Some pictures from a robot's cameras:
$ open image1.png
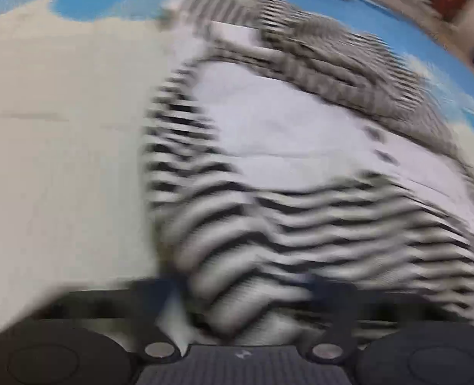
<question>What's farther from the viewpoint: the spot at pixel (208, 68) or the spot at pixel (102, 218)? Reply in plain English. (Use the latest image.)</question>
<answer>My answer is the spot at pixel (208, 68).</answer>
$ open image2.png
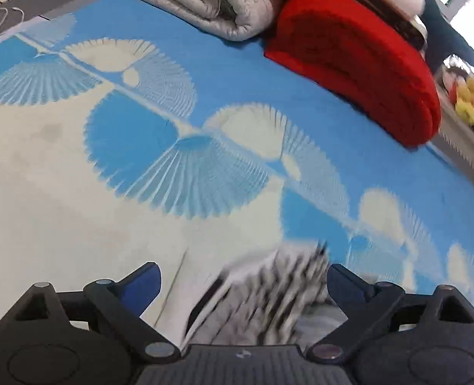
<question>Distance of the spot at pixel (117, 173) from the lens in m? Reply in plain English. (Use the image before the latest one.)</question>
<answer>It's 0.191 meters away.</answer>
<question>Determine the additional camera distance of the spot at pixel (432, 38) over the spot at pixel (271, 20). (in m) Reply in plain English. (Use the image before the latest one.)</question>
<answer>Approximately 0.703 meters.</answer>
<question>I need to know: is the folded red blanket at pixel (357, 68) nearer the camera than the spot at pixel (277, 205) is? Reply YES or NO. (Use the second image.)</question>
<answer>NO</answer>
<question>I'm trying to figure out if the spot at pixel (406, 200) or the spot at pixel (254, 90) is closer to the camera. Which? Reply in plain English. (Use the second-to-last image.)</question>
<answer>That's the spot at pixel (406, 200).</answer>
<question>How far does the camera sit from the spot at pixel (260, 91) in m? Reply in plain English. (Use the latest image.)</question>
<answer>I'd say 0.549 meters.</answer>
